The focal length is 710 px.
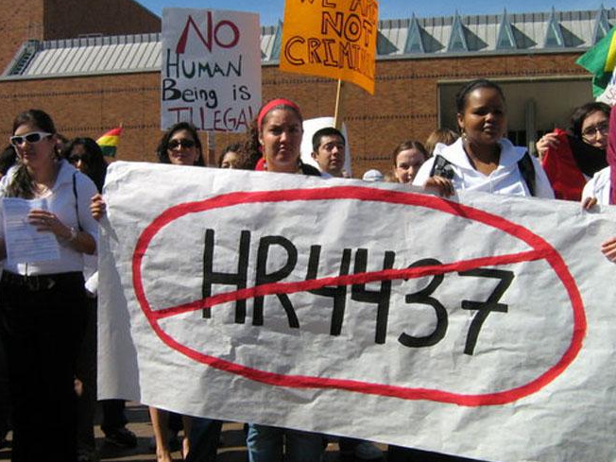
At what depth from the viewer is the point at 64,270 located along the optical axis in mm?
3458

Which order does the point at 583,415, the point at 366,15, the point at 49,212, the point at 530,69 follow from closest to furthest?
the point at 583,415 < the point at 49,212 < the point at 366,15 < the point at 530,69

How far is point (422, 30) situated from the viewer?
24.8 metres

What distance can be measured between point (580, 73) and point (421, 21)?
5736 millimetres

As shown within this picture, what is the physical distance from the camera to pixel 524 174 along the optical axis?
2.90 metres

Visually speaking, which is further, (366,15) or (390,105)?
(390,105)

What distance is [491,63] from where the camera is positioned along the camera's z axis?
23559mm

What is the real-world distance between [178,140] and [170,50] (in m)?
1.65

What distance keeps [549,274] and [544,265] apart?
0.04m

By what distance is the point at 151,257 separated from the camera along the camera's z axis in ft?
9.55

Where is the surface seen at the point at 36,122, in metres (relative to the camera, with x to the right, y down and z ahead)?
(-1.31, -0.53, 3.48)

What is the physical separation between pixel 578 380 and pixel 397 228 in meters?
0.85

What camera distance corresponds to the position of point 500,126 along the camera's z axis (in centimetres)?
282

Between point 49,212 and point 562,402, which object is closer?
point 562,402

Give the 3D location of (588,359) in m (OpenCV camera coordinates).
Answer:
(1.01, 0.46, 2.55)

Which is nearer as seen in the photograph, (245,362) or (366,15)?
(245,362)

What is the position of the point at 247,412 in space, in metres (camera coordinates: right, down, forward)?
(-0.23, 0.69, 2.75)

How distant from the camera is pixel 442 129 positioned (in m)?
4.79

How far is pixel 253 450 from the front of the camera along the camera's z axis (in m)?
2.84

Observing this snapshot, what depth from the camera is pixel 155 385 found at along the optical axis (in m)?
2.86

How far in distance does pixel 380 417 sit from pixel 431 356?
294 mm

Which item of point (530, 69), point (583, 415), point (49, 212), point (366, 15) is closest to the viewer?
point (583, 415)

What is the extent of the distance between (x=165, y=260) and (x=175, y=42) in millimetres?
3124
